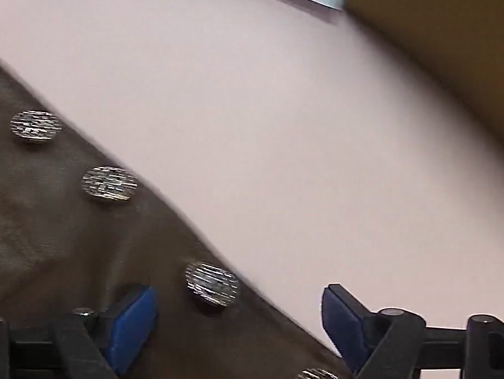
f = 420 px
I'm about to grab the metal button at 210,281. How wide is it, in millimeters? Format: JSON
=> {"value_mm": 17}
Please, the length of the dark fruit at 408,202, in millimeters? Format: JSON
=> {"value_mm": null}
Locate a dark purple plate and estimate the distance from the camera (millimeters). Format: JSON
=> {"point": null, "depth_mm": null}
